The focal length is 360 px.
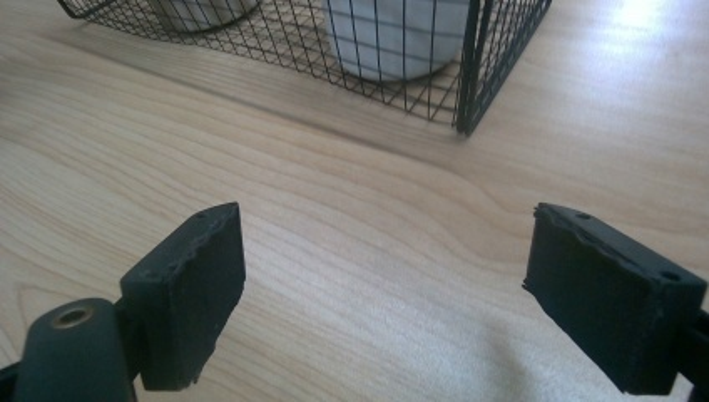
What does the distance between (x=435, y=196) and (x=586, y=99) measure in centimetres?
9.9

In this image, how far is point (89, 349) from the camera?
51 millimetres

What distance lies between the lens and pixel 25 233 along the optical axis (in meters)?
0.178

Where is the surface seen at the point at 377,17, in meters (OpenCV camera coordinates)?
(0.012, -0.091, 0.181)

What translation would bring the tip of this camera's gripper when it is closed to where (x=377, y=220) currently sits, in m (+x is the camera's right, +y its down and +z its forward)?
(0.001, 0.002, 0.044)

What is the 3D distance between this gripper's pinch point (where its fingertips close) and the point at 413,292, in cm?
3.8

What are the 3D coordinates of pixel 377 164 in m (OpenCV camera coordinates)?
(0.011, -0.017, 0.176)

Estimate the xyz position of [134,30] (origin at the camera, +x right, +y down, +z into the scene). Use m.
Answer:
(-0.189, -0.146, 0.310)

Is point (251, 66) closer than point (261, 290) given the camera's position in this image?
No

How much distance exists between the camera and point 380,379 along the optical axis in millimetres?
118

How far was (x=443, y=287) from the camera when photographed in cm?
13.4

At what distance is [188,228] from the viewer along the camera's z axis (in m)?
0.080

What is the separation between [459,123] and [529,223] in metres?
0.060

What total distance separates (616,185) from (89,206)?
0.247 m

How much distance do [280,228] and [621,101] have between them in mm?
178

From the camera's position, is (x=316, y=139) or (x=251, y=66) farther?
(x=251, y=66)

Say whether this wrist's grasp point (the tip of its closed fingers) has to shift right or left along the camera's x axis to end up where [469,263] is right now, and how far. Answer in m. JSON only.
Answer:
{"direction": "right", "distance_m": 0.035}

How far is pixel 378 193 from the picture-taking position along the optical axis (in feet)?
0.543

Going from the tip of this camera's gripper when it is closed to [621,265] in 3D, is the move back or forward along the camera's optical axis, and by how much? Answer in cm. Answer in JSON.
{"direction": "back", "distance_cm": 4.5}

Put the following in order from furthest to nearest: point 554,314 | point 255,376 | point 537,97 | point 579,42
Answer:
1. point 579,42
2. point 537,97
3. point 255,376
4. point 554,314

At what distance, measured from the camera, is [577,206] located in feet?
0.487

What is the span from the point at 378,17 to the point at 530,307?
149 mm

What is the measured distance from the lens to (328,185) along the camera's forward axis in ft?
0.566

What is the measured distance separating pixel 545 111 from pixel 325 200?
120mm

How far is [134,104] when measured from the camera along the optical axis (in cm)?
23.8

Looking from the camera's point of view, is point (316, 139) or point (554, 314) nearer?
point (554, 314)

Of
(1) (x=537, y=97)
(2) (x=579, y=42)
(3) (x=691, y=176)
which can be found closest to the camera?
(3) (x=691, y=176)
